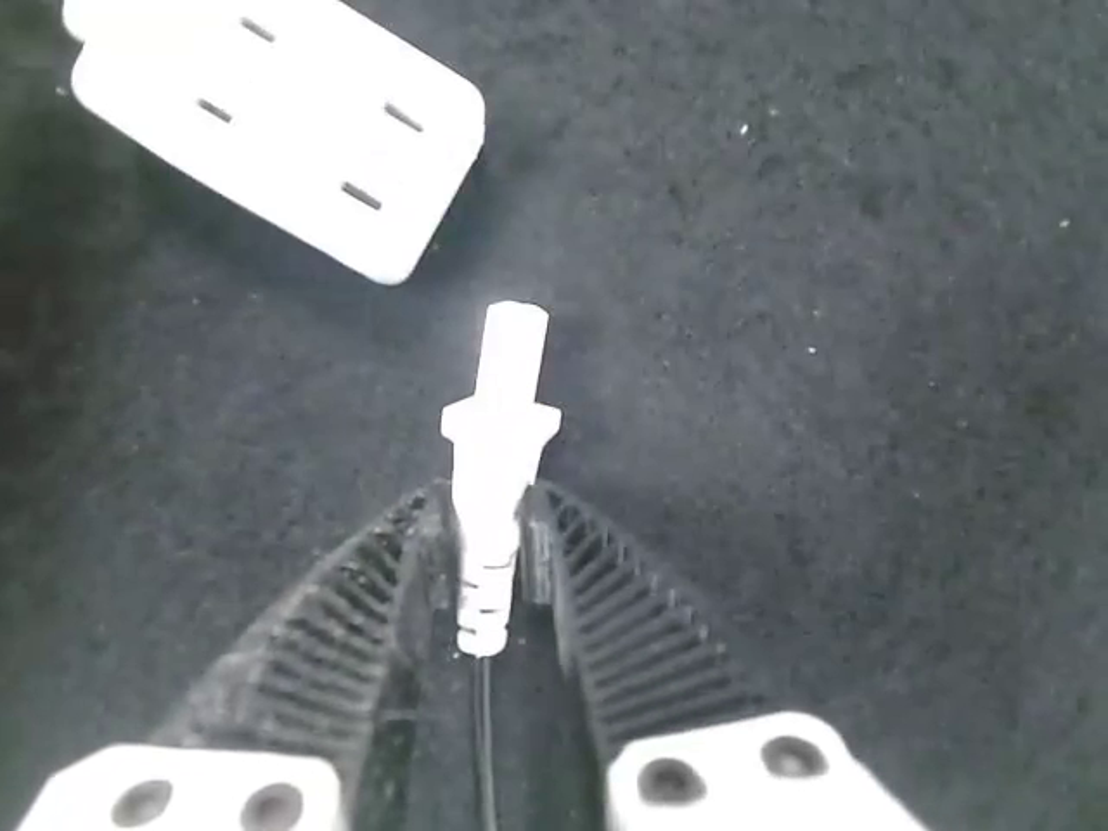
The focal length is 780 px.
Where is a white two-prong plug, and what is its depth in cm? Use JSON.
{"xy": [504, 399], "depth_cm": 11.3}
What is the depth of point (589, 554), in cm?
10.8
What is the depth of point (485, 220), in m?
0.123
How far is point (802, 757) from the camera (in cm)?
7.8
